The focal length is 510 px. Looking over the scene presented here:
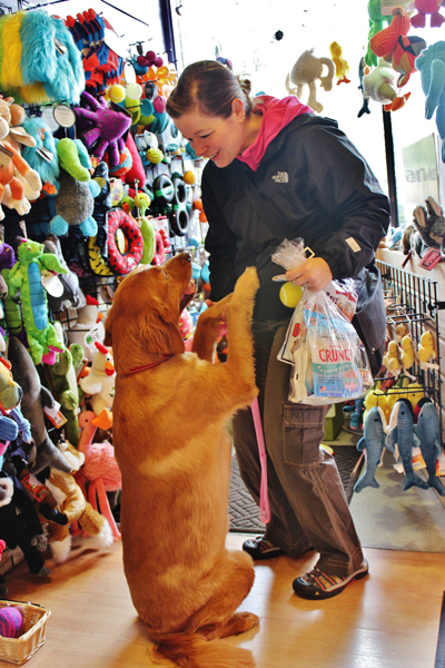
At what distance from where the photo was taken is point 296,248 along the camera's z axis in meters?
1.41

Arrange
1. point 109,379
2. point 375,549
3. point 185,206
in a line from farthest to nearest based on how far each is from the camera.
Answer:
point 185,206 → point 109,379 → point 375,549

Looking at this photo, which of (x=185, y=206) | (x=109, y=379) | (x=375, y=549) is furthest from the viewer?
(x=185, y=206)

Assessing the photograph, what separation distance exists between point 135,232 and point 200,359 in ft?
3.46

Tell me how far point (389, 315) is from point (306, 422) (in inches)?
42.9

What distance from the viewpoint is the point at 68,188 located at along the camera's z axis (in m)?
2.04

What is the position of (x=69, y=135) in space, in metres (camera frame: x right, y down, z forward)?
(-0.66, -0.86, 2.22)

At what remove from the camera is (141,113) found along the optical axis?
117 inches

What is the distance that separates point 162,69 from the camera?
326 cm

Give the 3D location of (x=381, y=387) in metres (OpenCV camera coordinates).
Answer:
(0.78, 0.26, 2.51)

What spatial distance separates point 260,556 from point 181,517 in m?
0.59

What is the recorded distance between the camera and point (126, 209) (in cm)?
271

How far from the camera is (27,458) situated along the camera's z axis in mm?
1921

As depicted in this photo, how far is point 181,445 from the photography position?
1.45 meters

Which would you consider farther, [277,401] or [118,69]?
[118,69]

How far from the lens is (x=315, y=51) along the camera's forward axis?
295 cm

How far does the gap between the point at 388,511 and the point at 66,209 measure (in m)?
1.82

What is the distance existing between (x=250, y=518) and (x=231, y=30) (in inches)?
145

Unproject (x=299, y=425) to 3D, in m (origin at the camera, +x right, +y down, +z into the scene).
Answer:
(0.24, 0.28, 1.56)

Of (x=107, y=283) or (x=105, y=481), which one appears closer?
(x=105, y=481)

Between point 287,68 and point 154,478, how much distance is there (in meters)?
3.42

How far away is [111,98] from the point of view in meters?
2.57

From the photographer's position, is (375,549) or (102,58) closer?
(375,549)
